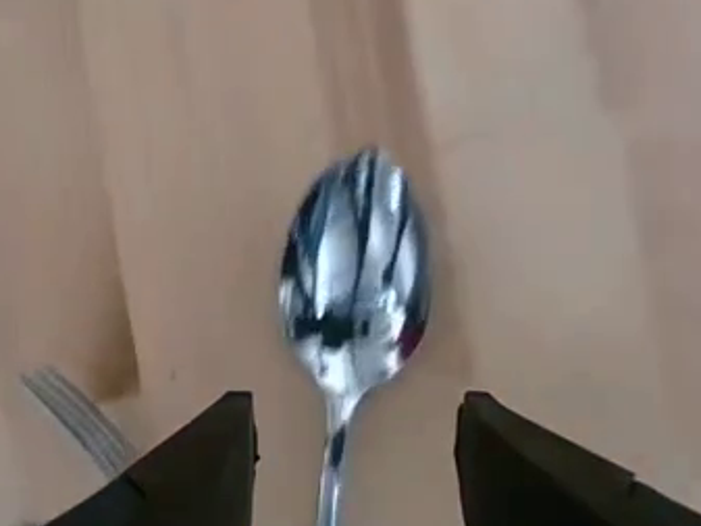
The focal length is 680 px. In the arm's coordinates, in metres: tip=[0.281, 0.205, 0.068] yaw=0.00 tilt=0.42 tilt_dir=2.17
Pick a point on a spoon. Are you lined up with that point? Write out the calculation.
Spoon: at (354, 292)
Going straight down, the gripper lands at: (401, 365)
Offset right in the picture ≈ -0.011 m
Offset up in the picture ≈ 0.019 m
Picture right, in the arm's axes = (cos(yaw), sin(yaw)) = (cos(0.00), sin(0.00)) = (1.000, 0.000)
Picture up, in the arm's axes = (-sin(yaw), cos(yaw)) = (0.000, 1.000)
Move = offset right × picture right + offset up × picture up = -0.011 × (1.000, 0.000) + 0.019 × (0.000, 1.000) = (-0.011, 0.019) m
Goal = tip + move = (0.281, 0.205) + (-0.011, 0.019) = (0.270, 0.224) m
Length of the move = √((-0.011)² + 0.019²) = 0.022 m
Lined up (within 0.02 m)? 0.022 ≥ 0.02, so no
